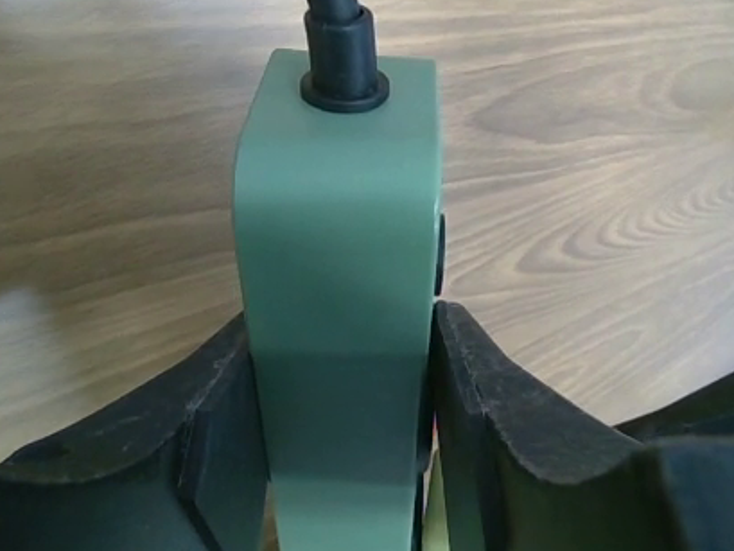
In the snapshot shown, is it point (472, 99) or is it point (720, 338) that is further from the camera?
point (720, 338)

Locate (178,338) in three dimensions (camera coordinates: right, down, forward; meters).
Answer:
(-0.051, 0.017, 0.194)

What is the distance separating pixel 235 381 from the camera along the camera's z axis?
4.22 inches

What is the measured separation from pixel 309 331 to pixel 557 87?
0.212 m

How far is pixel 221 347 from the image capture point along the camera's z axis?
117 mm

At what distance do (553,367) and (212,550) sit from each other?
0.926 feet

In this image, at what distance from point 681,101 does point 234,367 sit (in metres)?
0.338

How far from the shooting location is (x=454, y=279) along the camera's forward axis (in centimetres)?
27.4

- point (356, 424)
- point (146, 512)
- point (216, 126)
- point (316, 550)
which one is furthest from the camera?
point (216, 126)

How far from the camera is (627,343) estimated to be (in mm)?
406

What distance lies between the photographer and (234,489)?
0.107m

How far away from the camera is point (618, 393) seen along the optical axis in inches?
16.49

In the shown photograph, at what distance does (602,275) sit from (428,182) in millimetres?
288

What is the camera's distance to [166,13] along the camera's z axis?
0.536ft

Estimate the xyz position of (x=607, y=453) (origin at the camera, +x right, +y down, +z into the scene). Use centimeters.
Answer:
(2.5, 1.8, 7.2)

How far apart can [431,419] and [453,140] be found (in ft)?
0.446

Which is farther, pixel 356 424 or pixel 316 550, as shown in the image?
pixel 316 550

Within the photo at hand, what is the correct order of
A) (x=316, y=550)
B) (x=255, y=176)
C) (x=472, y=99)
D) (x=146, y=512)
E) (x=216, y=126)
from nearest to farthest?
(x=146, y=512)
(x=255, y=176)
(x=316, y=550)
(x=216, y=126)
(x=472, y=99)

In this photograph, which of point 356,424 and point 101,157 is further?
point 101,157

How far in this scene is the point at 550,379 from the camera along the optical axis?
353 millimetres

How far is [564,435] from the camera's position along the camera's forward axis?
7.9 cm

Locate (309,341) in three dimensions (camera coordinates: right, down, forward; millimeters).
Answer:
(-9, 10, 112)

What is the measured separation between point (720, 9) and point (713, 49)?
0.021 meters
